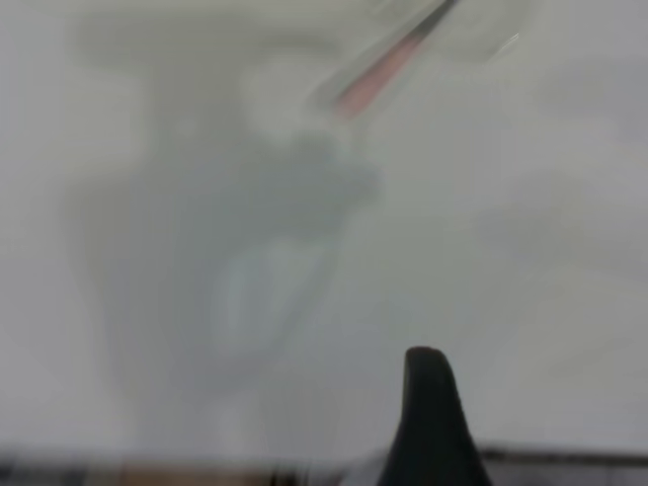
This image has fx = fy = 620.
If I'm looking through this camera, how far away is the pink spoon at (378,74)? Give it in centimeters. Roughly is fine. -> Roughly 35 cm from the viewpoint.
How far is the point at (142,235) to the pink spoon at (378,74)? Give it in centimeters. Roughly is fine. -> 16 cm or so.
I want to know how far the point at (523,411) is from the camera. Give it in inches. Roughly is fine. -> The depth is 17 in.
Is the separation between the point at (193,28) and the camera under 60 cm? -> yes
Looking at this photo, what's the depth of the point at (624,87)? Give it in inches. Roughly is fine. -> Close to 15 in.
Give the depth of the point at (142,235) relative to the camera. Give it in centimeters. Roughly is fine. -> Looks like 35 cm.
